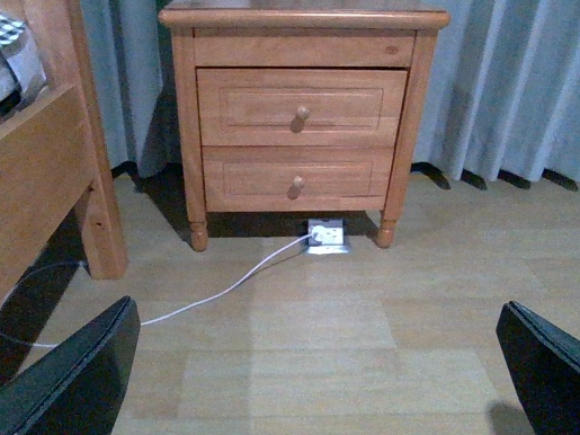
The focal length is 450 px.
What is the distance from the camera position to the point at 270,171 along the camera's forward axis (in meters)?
0.861

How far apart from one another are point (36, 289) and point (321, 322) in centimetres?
55.9

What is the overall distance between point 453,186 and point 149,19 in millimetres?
908

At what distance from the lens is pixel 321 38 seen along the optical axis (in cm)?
74.3

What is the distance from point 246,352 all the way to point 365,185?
39.3cm

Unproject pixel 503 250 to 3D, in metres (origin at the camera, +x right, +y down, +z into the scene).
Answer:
(0.480, 0.075, 1.020)

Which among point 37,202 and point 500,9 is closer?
point 37,202

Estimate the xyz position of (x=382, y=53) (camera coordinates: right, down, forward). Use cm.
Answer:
(15.6, -27.8, 76.8)

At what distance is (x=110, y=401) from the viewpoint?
0.086 meters

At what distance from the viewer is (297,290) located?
0.881 m

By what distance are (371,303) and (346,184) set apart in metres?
0.235

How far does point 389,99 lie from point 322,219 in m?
0.335

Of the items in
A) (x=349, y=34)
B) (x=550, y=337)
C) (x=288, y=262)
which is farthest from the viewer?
(x=288, y=262)

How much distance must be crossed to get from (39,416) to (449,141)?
1283mm

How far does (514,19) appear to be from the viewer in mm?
1080

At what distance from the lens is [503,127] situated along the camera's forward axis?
1183 millimetres

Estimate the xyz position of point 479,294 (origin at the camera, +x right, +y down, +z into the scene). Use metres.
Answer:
(0.370, 0.151, 0.888)

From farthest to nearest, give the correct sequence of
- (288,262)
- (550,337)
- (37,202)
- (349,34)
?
(288,262), (349,34), (37,202), (550,337)

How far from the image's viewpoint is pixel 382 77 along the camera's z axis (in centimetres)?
79.1

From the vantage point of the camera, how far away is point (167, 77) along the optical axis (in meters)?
1.108

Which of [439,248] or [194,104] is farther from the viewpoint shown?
[439,248]

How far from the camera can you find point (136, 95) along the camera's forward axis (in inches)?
43.23

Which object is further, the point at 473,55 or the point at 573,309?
the point at 473,55
